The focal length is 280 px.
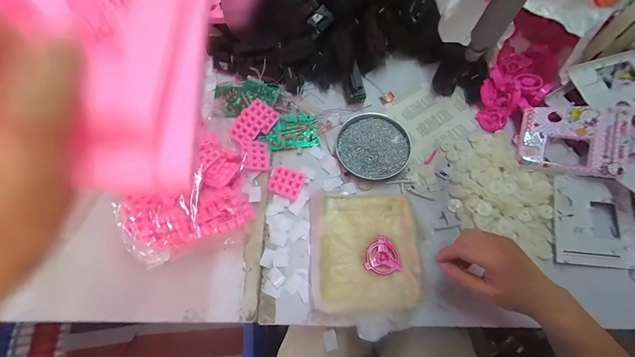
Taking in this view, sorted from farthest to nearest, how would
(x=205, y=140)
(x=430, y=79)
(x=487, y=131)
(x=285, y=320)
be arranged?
(x=430, y=79) > (x=487, y=131) > (x=205, y=140) > (x=285, y=320)

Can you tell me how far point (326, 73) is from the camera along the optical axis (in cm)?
59.4

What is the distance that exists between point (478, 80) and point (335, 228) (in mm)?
409

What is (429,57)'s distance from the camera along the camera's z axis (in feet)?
1.91

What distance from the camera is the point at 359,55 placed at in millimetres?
599

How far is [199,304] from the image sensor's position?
0.44m

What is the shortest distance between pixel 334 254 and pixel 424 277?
138mm

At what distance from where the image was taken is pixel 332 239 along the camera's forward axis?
0.45 metres

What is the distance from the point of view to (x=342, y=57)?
1.848 feet

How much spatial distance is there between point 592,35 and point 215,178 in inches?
26.31

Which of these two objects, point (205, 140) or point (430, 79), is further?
point (430, 79)

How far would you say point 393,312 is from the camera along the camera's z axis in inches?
15.82

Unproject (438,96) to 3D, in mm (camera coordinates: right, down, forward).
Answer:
(251, -170, 589)

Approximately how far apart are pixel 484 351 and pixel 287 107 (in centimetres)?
69.8

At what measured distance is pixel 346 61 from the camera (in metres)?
0.56

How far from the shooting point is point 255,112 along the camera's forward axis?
0.55 meters

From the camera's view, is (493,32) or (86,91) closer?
(86,91)

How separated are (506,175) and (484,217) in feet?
0.30

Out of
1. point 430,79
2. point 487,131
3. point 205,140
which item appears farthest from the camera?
point 430,79

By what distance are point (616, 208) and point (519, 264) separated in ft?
1.00

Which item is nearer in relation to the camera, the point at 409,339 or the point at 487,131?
the point at 409,339

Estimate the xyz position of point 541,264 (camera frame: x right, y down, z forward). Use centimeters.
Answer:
(35.3, 13.6, 44.5)

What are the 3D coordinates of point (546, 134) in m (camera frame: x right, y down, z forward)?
(0.397, -0.077, 0.490)
